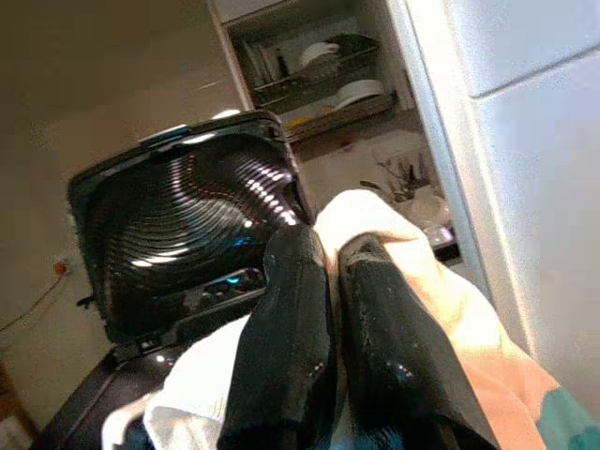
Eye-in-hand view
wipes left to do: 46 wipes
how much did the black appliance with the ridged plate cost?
can't tell from the photo
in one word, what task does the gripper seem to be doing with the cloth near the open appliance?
cleaning
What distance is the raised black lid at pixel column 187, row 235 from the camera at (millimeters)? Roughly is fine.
797
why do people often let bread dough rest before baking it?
resting gives the yeast time to make the dough rise.
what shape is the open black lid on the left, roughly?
it's roughly a rectangle with rounded corners.
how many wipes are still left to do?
there are 46 wipes left to do.
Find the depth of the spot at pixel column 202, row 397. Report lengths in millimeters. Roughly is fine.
84
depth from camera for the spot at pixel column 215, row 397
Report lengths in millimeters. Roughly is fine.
82
